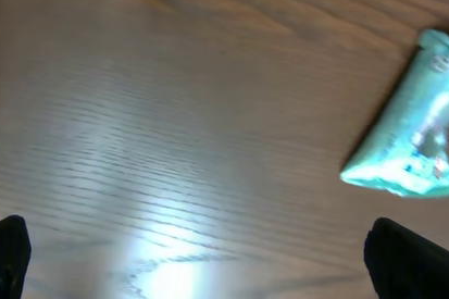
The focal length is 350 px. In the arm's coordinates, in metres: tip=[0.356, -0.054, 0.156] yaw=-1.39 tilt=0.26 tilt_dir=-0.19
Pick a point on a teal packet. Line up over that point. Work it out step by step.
Teal packet: pixel (437, 117)
Spot straight below the gripper: (172, 110)
Error right in the picture ≈ 0.176 m
Error up in the picture ≈ 0.001 m
Picture right, in the arm's axes = (cos(yaw), sin(yaw)) = (cos(-1.39), sin(-1.39)) = (0.180, -0.984)
Picture up, in the arm's axes = (-sin(yaw), cos(yaw)) = (0.984, 0.180)
Move = error right · picture right + error up · picture up = 0.176 · (0.180, -0.984) + 0.001 · (0.984, 0.180) = (0.033, -0.173) m
Goal = tip + move = (0.356, -0.054) + (0.033, -0.173) = (0.389, -0.227) m
Distance to move = √(0.033² + (-0.173)²) = 0.176 m
Lined up already (within 0.02 m)? 0.176 ≥ 0.02, so no
